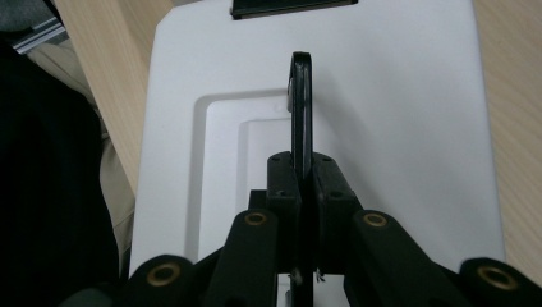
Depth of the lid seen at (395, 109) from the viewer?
11.2 cm
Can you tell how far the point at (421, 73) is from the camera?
11.0 cm
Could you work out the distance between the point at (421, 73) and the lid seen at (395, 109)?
1.7 cm
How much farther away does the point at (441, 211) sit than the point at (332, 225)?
2.4 cm
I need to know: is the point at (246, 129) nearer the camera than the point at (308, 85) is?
No
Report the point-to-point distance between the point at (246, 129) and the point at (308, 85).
5.5 cm
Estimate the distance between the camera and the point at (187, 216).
13.4 cm
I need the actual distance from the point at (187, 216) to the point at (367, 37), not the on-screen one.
11.7 cm
